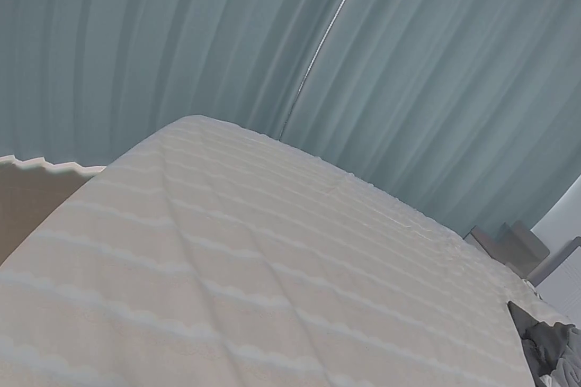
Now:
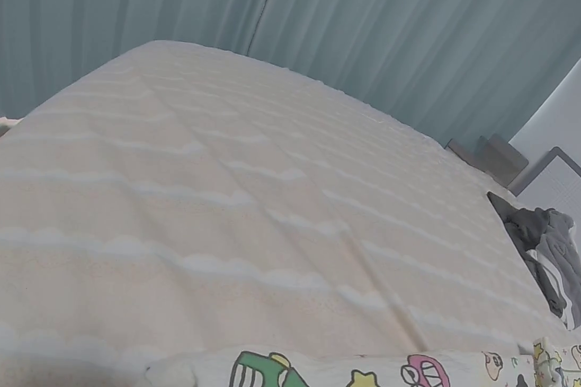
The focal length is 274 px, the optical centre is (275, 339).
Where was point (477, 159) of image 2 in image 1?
[499, 246]
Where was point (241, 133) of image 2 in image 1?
[258, 291]
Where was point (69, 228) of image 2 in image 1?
out of view
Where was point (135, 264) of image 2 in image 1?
out of view
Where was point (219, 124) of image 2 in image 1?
[237, 275]
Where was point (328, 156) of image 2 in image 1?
[349, 311]
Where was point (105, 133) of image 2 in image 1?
[111, 294]
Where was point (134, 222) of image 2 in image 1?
out of view
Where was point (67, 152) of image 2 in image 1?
[68, 325]
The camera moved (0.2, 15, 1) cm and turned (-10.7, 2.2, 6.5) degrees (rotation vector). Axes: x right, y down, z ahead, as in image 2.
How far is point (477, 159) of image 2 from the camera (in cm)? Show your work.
In image 1: (499, 246)
Lens distortion: too large to triangulate
Estimated depth ≈ 133.9 cm
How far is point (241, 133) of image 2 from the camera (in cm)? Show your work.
In image 1: (258, 291)
Lens distortion: too large to triangulate
Estimated depth ≈ 29.8 cm
